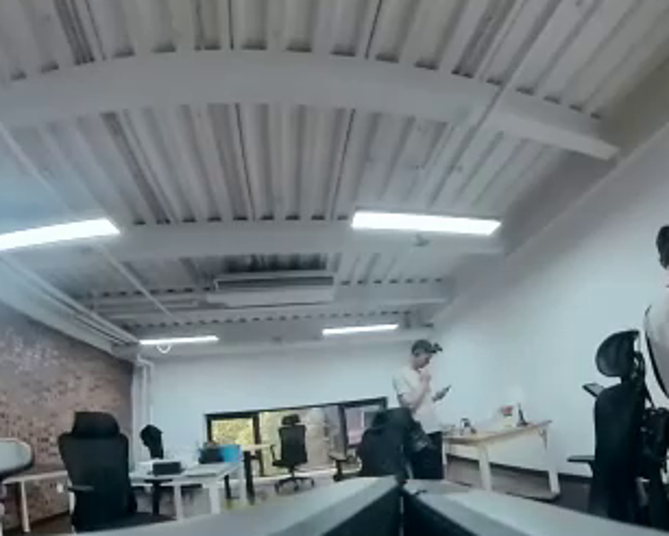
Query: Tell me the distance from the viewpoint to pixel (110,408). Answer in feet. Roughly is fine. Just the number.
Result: 15
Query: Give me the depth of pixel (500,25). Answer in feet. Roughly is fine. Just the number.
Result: 5
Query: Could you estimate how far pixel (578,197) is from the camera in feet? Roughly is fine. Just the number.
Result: 8
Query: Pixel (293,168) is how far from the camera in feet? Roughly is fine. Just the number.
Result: 9
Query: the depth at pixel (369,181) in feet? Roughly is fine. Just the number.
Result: 9
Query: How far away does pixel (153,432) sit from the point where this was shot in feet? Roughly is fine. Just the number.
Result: 15
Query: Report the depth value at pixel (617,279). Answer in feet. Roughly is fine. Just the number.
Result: 7
